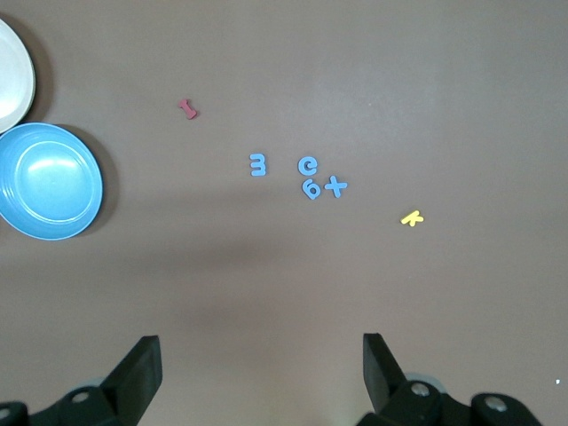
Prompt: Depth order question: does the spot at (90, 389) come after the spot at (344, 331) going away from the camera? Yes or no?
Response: No

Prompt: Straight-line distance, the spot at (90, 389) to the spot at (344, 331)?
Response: About 58.8 cm

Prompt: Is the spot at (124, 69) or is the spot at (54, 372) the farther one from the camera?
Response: The spot at (54, 372)

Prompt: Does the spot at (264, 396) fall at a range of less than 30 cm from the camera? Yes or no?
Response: No

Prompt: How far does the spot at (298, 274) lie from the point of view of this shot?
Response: About 62.5 cm

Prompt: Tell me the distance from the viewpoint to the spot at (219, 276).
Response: About 63.1 cm

